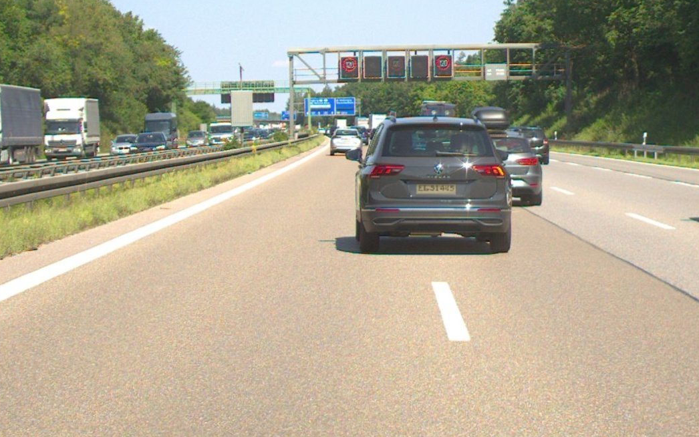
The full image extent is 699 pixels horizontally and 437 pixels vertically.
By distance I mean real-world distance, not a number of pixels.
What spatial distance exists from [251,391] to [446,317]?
516 centimetres

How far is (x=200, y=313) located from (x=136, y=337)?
2.23 metres

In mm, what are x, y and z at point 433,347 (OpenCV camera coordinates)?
(572, 877, 15671)

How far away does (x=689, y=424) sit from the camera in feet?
38.1

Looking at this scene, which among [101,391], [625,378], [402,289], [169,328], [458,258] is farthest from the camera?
[458,258]

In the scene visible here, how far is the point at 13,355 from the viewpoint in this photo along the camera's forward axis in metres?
14.8

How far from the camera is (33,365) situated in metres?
14.3

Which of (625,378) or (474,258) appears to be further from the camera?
(474,258)

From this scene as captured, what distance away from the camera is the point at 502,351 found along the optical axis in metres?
15.4

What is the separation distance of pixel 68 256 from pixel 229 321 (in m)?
8.37

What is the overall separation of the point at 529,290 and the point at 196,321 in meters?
4.30

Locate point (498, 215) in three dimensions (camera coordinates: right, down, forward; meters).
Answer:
(1.63, -0.03, 25.04)

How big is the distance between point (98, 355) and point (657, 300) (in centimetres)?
647

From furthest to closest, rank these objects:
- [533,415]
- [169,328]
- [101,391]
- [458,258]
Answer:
[458,258]
[169,328]
[101,391]
[533,415]

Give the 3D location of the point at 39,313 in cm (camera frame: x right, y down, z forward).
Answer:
(-243, 74, 1808)

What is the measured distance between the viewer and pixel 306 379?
13670 millimetres

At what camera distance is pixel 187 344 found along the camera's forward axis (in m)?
15.6

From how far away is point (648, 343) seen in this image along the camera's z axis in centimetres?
1598

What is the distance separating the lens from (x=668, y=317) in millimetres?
18332

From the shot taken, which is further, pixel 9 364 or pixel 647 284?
pixel 647 284

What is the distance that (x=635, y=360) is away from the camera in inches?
586

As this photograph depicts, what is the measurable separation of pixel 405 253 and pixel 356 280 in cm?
446
